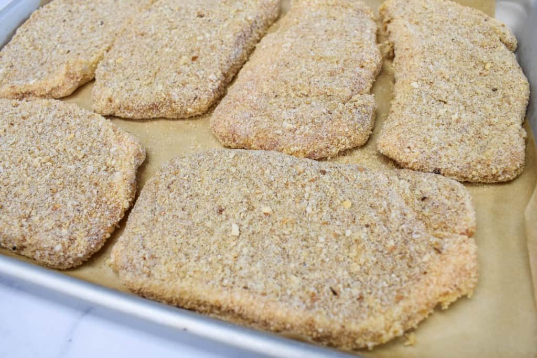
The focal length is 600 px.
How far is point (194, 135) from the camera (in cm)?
28.8
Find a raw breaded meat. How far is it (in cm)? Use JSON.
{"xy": [299, 243], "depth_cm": 22.9}
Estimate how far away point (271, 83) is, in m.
0.286
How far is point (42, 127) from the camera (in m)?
0.282
